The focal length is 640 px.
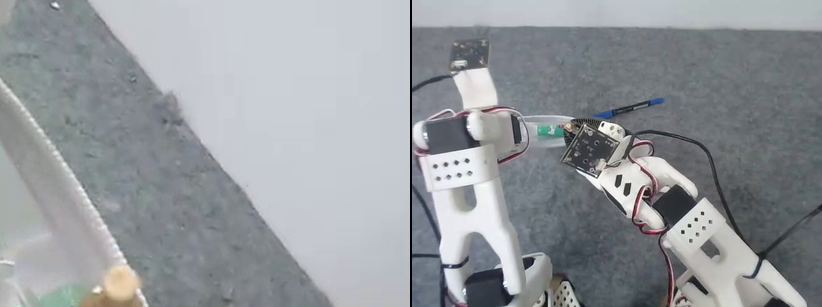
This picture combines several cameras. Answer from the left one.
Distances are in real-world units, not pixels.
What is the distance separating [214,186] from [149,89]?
0.095 m

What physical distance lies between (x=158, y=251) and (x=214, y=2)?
0.630 feet

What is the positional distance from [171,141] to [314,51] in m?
0.116

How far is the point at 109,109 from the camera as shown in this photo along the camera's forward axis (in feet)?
1.495

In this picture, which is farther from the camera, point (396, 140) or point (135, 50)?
point (135, 50)

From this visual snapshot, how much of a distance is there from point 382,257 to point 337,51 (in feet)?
0.442

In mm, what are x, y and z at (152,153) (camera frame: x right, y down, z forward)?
(-37, 0, 448)

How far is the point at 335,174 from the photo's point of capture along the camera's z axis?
43.1cm

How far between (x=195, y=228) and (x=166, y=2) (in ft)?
0.604

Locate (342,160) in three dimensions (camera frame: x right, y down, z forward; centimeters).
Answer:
(8.9, 0.5, 42.8)

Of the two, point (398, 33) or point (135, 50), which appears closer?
point (398, 33)

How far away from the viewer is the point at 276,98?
0.451 metres

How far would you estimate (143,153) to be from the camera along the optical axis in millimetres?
443

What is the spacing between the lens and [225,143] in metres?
0.478

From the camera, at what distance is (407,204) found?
15.93 inches

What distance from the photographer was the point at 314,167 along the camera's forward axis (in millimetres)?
438

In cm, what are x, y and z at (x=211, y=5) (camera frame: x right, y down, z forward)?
(0.4, -10.7, 47.5)

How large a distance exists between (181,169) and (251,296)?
0.342 feet

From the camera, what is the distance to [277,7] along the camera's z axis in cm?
44.5

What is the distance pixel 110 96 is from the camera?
46.5 centimetres
